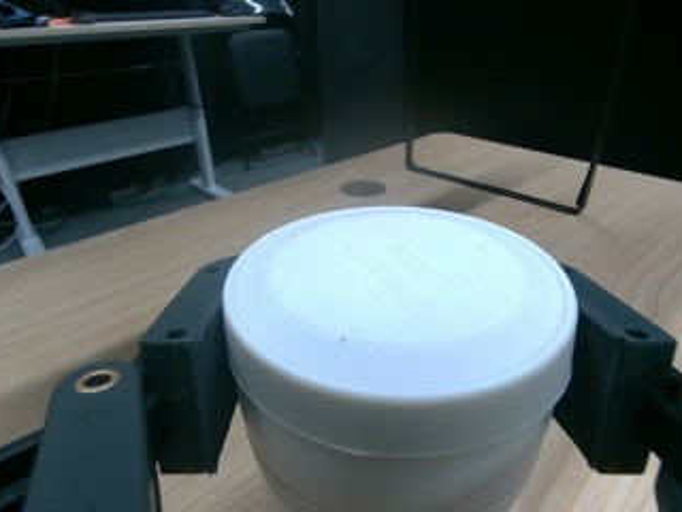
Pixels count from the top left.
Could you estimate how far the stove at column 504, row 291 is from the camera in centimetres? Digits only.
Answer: no stove in view
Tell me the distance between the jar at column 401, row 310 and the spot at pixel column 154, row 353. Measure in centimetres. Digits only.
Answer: 3.9
